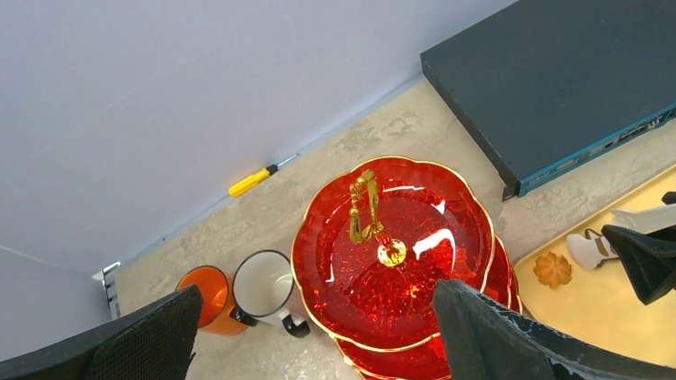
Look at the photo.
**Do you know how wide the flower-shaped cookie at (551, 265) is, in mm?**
41

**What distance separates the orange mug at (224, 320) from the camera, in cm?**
51.9

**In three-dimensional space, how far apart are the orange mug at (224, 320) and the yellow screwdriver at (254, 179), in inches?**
10.7

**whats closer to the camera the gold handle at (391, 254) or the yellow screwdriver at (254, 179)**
gold handle

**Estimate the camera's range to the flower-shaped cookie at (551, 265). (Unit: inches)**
19.1

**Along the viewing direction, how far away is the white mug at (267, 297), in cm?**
53.1

